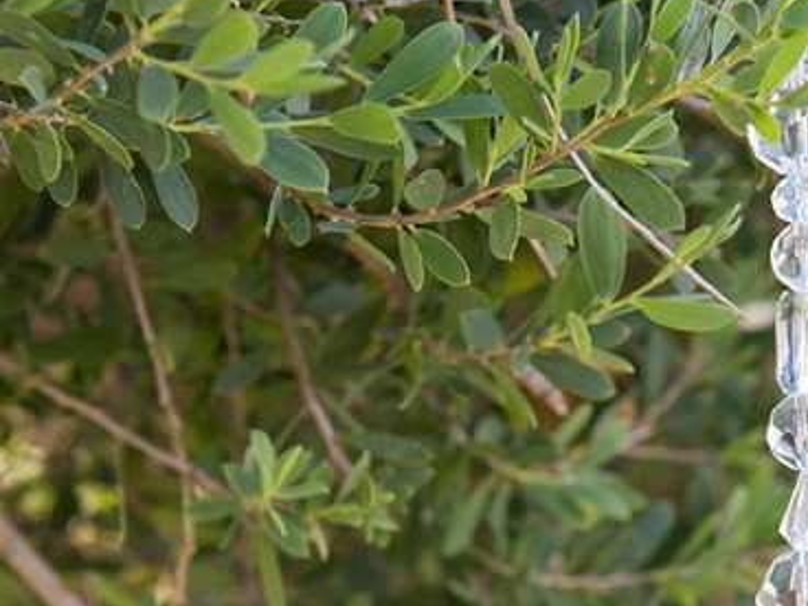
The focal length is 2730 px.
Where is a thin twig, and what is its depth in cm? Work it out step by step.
Pixel: (304, 367)
Edges: (273, 240), (343, 477)
Span in the image = √((343 − 273)² + (477 − 240)²) = 247 px
Real span ≈ 5.0 cm
Depth = focal length × real span / span in the image = 2730 × 5.0 / 247 = 55.3 cm
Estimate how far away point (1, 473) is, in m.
0.66
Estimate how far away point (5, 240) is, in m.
0.61
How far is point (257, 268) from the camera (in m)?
0.60
